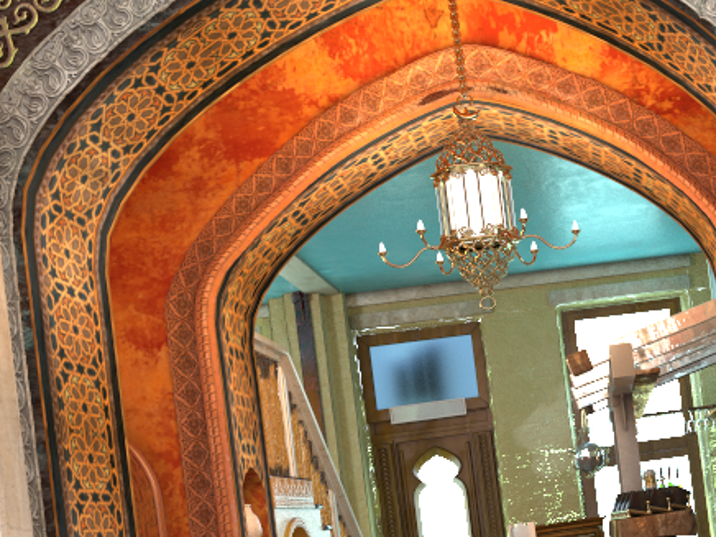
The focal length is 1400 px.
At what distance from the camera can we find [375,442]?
18.1m

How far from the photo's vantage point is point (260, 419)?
11.3 metres

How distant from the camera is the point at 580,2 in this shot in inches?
307

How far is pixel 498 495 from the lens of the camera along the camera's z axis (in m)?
17.7

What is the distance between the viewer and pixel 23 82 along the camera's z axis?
7.34 m

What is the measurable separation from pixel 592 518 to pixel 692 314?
6.21m

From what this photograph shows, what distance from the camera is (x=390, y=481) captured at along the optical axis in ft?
59.0

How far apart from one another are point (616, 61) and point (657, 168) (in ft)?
2.68

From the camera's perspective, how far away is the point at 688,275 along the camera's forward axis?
58.0 ft

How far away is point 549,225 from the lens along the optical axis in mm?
15283

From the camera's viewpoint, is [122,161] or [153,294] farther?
[153,294]

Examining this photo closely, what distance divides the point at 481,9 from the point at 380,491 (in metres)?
9.00

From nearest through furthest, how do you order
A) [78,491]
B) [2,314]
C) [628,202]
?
[2,314] < [78,491] < [628,202]

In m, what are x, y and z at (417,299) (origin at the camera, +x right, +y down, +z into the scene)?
(0.71, 0.37, 18.15)

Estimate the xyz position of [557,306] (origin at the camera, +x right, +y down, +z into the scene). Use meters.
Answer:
(2.39, 0.43, 17.88)

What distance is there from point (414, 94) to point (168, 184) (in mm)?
1761

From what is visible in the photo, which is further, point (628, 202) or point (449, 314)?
point (449, 314)

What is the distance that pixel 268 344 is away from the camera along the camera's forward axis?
12090mm

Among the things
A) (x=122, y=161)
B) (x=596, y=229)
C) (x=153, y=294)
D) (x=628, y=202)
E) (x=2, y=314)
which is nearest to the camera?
(x=2, y=314)

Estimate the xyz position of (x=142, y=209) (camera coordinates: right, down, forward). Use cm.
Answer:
(-140, -37, 1064)

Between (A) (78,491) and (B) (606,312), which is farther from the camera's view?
(B) (606,312)

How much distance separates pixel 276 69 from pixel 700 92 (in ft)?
11.6

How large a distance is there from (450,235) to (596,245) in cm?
783
